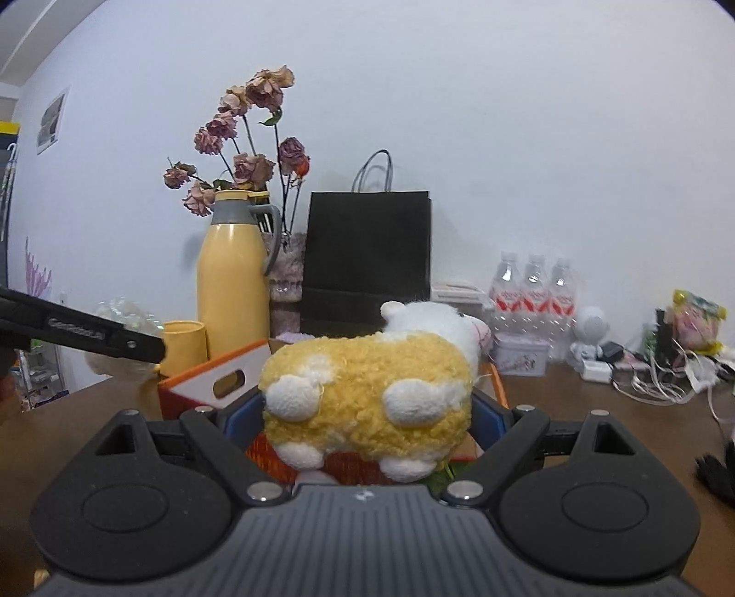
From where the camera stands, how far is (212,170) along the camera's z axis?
0.839 m

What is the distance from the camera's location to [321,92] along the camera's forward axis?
73.4 centimetres

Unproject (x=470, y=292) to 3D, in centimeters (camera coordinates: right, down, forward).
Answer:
(18.1, -2.6, 57.9)

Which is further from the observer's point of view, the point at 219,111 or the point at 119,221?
the point at 119,221

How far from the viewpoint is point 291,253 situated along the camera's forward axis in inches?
27.19

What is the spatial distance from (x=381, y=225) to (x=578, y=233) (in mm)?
435

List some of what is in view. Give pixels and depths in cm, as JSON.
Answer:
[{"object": "yellow-and-white plush sheep", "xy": [372, 391], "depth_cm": 11.6}, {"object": "box", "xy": [221, 381], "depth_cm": 39.4}]

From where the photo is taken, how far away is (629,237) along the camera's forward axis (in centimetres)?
60.1

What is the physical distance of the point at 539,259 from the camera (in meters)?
0.643

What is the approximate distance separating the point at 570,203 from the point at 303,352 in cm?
73.1

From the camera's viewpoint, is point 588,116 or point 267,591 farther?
point 588,116

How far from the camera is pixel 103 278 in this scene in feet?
3.372

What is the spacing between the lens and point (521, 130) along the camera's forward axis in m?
0.635

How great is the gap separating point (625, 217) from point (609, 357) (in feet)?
1.048

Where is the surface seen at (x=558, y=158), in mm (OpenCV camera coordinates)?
(424, -329, 623)

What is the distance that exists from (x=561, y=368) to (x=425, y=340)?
2.032ft

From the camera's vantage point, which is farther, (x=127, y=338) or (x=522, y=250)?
(x=522, y=250)

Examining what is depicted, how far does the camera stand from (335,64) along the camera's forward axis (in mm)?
713
